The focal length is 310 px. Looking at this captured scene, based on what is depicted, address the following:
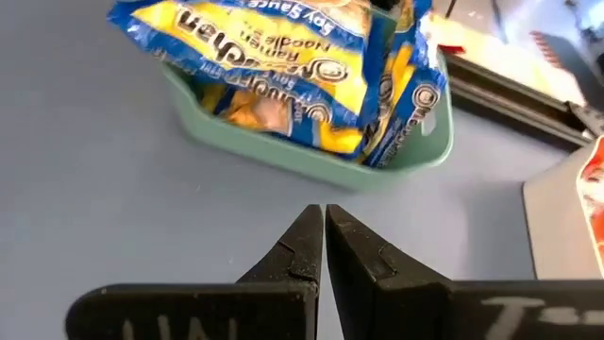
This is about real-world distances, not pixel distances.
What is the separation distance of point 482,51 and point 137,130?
45.1 centimetres

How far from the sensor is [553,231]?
28.1cm

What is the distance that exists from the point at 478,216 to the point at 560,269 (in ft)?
0.240

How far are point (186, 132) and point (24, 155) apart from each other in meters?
0.099

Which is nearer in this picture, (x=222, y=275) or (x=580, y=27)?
(x=222, y=275)

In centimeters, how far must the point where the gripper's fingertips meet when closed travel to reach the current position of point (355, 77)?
10.0

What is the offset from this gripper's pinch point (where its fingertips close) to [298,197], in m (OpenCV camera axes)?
(-0.011, 0.004, 0.131)

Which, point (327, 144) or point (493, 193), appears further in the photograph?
point (493, 193)

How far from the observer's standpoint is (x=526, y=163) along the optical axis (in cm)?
35.5

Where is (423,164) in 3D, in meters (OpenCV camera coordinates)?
(0.080, -0.003, 0.199)

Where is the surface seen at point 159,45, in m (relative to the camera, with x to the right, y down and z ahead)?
(-0.067, -0.059, 0.148)

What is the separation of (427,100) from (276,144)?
0.311 ft

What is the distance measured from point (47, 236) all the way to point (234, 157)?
12.4 cm

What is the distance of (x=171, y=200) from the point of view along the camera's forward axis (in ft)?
0.685

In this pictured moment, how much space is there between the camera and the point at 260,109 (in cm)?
19.3

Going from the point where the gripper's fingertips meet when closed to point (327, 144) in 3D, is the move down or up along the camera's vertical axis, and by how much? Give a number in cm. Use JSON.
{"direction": "up", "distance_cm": 3.4}

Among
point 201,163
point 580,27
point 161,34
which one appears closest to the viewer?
point 161,34

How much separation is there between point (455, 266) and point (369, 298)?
232 millimetres

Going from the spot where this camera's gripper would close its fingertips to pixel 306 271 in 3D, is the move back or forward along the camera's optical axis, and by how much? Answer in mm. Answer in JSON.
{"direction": "back", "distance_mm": 46}

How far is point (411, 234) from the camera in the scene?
0.259 meters

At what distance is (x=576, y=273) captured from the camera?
0.250m

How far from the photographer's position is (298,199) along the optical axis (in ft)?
0.787

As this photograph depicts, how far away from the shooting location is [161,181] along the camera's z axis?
212 mm

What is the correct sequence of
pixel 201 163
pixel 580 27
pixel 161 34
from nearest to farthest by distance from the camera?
pixel 161 34 < pixel 201 163 < pixel 580 27

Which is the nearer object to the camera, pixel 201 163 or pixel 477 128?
pixel 201 163

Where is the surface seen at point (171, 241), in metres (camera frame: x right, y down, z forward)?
(-0.082, 0.046, 0.198)

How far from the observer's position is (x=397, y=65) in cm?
18.1
